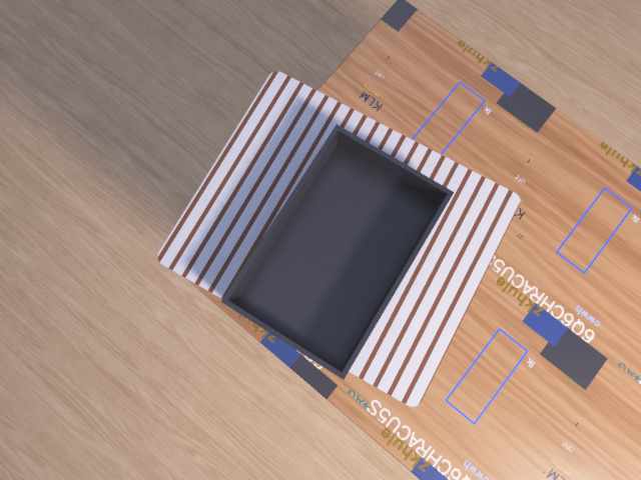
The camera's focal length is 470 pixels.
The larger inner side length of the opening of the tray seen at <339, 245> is 280 millimeters.
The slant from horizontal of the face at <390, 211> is 0°.
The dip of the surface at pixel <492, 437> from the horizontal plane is 0°.
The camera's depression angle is 80°.
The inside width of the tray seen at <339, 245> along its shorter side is 176 millimeters.
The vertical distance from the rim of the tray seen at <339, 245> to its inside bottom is 52 millimeters.
